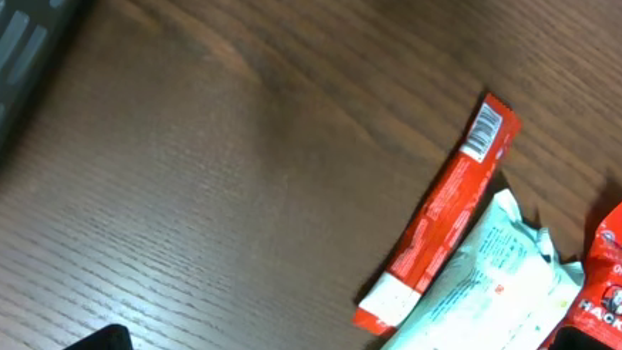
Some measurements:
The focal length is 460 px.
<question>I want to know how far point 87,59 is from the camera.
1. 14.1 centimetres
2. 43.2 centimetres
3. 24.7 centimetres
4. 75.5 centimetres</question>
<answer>3</answer>
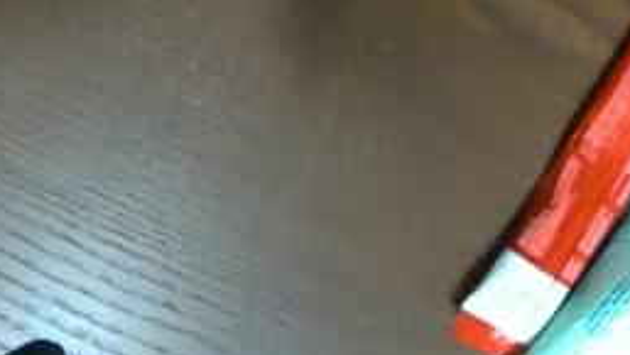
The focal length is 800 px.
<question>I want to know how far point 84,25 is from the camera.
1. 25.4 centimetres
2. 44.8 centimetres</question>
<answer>1</answer>
